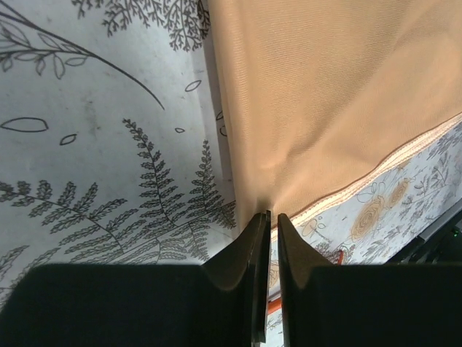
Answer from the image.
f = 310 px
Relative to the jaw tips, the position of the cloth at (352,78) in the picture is higher.
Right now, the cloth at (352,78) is 3.0in from the gripper tips.
